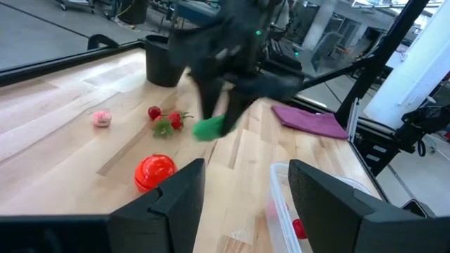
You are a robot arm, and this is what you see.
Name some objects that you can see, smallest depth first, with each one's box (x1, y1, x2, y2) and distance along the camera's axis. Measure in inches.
red toy fruit: [134, 155, 177, 193]; 11.0 in
pink ball: [93, 111, 112, 127]; 14.3 in
red strawberry: [152, 116, 174, 138]; 16.1 in
red strawberry: [167, 112, 192, 129]; 16.8 in
red toy fruit: [148, 106, 162, 120]; 16.9 in
purple cloth: [271, 105, 348, 139]; 27.5 in

